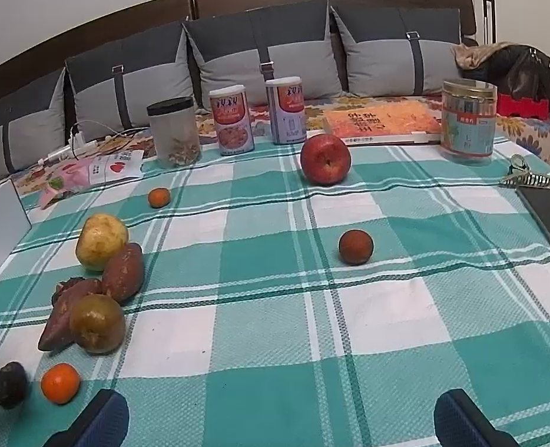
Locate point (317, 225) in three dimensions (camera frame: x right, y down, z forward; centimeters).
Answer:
(4.6, 0.2, 39.4)

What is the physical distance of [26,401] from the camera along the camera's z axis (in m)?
0.22

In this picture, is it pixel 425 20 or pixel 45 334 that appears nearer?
pixel 45 334

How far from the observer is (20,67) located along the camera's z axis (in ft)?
4.55

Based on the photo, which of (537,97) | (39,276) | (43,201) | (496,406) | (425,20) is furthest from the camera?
(425,20)

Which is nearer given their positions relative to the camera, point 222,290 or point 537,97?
point 222,290

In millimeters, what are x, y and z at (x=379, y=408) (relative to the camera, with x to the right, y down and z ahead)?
(65, 112, 196)

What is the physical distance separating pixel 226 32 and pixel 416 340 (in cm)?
140.3

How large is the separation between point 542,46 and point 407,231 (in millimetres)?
2352

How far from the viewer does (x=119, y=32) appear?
4.522 ft

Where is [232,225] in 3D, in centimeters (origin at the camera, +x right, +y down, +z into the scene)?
(-4.9, 0.2, 42.0)

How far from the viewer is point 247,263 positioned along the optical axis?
1.150ft

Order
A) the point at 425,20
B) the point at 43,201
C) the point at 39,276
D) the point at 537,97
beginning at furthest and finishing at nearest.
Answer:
the point at 425,20, the point at 537,97, the point at 43,201, the point at 39,276

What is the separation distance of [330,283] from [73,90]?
1569 mm

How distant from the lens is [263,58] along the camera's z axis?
4.326ft

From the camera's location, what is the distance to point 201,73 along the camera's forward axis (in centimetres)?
138.6

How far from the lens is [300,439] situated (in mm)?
185

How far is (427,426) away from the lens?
0.586 feet

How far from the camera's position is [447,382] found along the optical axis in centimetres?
20.3

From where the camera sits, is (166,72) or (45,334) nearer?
(45,334)

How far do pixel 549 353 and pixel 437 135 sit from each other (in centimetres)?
47.2

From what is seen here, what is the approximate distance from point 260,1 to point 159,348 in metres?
1.53

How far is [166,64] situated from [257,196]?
113.6cm
